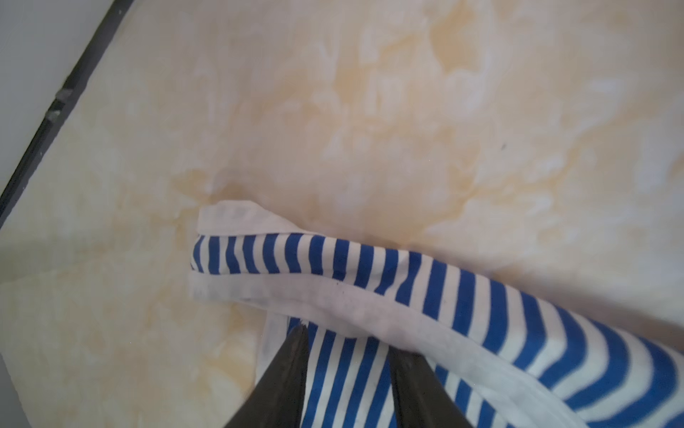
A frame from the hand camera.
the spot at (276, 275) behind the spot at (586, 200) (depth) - 3 cm
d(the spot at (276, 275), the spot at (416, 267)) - 6 cm
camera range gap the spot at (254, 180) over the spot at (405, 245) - 2 cm
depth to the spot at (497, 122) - 8 cm
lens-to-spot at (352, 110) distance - 10 cm
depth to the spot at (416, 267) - 9 cm
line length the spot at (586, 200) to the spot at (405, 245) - 6 cm
